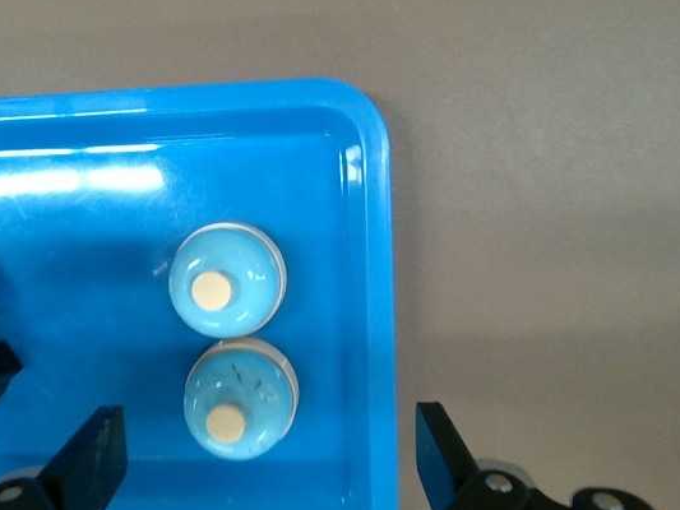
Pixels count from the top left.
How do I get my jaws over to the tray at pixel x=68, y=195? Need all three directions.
0.127 metres to the left; 0.066 metres up; 0.139 metres forward
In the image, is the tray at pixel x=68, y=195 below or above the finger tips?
above
